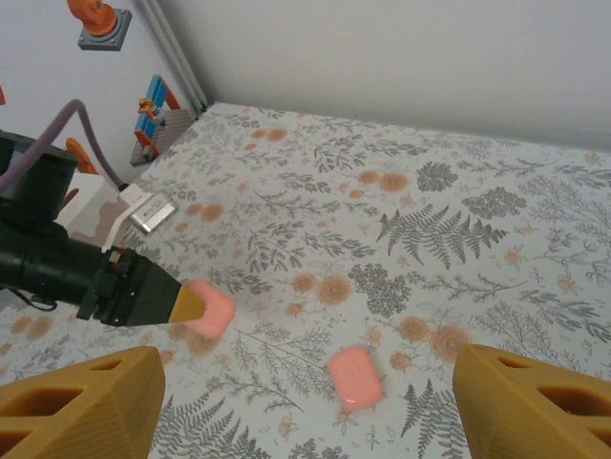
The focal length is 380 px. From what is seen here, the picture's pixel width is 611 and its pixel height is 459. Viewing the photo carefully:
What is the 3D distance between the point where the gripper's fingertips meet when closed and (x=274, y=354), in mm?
362

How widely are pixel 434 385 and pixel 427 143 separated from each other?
0.369 m

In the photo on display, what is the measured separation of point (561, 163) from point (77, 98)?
0.804 metres

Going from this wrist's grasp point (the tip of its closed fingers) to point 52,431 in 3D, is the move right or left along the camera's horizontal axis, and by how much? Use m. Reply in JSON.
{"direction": "left", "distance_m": 0.040}

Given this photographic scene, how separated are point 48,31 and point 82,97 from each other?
113 mm

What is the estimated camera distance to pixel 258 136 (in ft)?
2.380

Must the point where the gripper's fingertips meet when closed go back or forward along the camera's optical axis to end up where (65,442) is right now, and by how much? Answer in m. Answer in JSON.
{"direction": "back", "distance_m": 0.035}

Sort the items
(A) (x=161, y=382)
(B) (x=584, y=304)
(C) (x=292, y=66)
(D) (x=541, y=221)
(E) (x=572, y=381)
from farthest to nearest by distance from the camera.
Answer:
(C) (x=292, y=66), (D) (x=541, y=221), (B) (x=584, y=304), (A) (x=161, y=382), (E) (x=572, y=381)

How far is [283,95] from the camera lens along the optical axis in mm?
793

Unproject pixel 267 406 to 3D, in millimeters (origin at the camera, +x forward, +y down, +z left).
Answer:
(399, 190, 41)

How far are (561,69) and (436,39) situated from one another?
0.548 ft

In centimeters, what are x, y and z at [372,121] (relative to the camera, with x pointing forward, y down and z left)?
(71.7, -20.4, -12.7)

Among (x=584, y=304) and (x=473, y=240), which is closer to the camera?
(x=584, y=304)

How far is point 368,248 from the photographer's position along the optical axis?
1.624 ft

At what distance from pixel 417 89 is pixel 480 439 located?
616 mm

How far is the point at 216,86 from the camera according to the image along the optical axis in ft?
2.934

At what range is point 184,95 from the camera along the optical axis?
0.881m

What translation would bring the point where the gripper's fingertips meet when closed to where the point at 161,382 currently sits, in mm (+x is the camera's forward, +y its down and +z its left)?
(1, 5, 37)

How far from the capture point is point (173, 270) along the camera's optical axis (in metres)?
0.561

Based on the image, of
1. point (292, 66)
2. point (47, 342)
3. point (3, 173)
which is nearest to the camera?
point (3, 173)

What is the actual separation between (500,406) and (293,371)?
0.367 metres

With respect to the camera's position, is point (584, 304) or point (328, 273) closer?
point (584, 304)

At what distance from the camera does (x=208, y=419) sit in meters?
0.407

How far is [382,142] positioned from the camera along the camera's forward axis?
2.033 feet

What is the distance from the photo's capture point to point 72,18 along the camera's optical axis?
0.648 metres

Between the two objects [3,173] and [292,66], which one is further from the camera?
[292,66]

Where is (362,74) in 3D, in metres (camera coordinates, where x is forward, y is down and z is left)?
(0.649, -0.268, -0.097)
